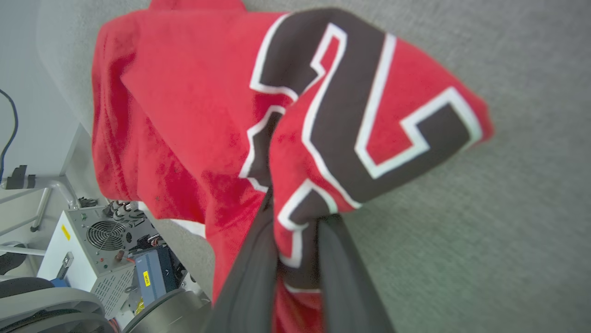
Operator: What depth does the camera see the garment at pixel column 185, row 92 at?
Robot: 0.114 meters
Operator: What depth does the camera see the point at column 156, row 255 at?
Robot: 0.497 meters
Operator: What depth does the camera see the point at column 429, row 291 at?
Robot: 0.096 meters
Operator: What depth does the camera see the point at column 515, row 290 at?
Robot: 0.082 meters
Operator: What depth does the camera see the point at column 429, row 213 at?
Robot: 0.095 meters
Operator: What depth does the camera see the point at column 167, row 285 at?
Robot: 0.477 meters
